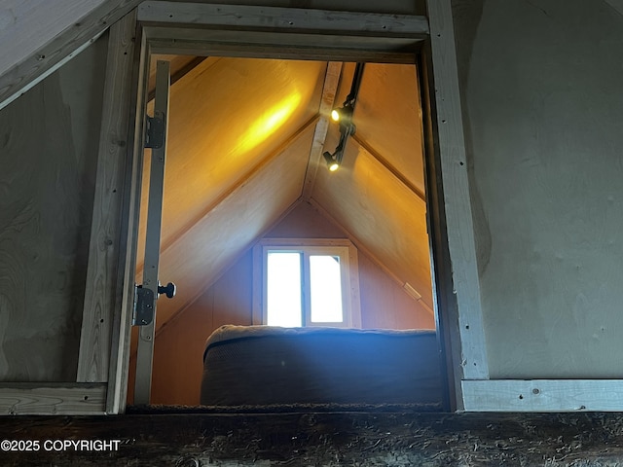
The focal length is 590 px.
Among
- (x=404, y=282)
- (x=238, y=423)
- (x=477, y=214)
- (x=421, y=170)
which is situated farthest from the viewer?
(x=404, y=282)

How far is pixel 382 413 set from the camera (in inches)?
54.1

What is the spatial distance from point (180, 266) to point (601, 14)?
2.77 m

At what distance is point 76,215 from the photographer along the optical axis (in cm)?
148

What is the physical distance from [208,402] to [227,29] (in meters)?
1.13

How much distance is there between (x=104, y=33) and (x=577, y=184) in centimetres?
138

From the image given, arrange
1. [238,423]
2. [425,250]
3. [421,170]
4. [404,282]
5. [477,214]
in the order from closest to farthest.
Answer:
[238,423]
[477,214]
[421,170]
[425,250]
[404,282]

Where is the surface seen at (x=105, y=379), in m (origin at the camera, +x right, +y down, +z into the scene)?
(-0.46, 0.33, 1.32)

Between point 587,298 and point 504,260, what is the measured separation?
0.23 metres

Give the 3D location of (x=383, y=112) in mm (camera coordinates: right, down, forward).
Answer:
(362, -613, 2982)

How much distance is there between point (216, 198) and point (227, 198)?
13 centimetres

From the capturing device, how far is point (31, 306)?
1.39 m

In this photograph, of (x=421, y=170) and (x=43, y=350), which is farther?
(x=421, y=170)

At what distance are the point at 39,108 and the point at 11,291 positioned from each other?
50cm

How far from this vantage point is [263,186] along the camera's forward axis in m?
4.07

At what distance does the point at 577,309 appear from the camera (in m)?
1.49

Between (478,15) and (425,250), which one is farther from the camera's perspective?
(425,250)

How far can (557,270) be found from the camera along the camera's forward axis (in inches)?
60.0

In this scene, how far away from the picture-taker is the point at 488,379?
139cm

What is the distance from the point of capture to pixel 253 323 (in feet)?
15.8

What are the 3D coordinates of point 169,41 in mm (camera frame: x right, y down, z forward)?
(-410, -556, 1706)

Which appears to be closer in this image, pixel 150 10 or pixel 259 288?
pixel 150 10

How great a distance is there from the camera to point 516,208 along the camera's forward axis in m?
1.58
